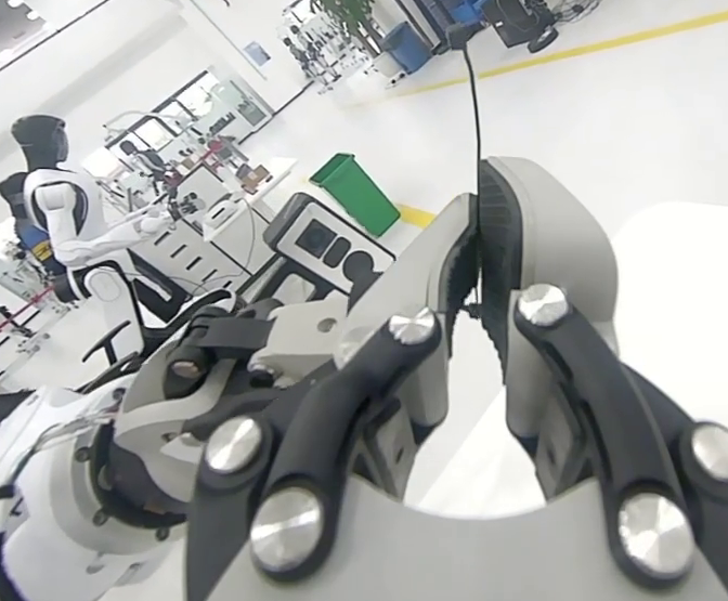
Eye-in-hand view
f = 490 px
Input: Please report the distance between the lens and the green bin at <358, 190>.
Output: The green bin at <358, 190> has a depth from the camera of 257 centimeters.
Input: If I'm looking through this camera, how far away is the surface at <424, 188>?
Output: The surface at <424, 188> lies at roughly 276 centimeters from the camera.
Input: What's the camera's distance to the surface at <685, 300>?
Output: The surface at <685, 300> appears at a camera distance of 38 centimeters.
Input: Checking: how far is the surface at <131, 110> from my camera right now?
Output: The range from the camera to the surface at <131, 110> is 653 centimeters.
Input: Is the surface at <564, 231> nearer to the camera than the surface at <329, 74>, or the other way round?
Output: Comparing the surface at <329, 74> and the surface at <564, 231>, the smaller distance from the camera belongs to the surface at <564, 231>.
Input: What distance separates the surface at <27, 274> from the camera?
Output: From the viewpoint of this photo, the surface at <27, 274> is 638 centimeters away.
Input: Let me know the depth of the surface at <501, 171>.
Output: The surface at <501, 171> sits 11 centimeters from the camera.
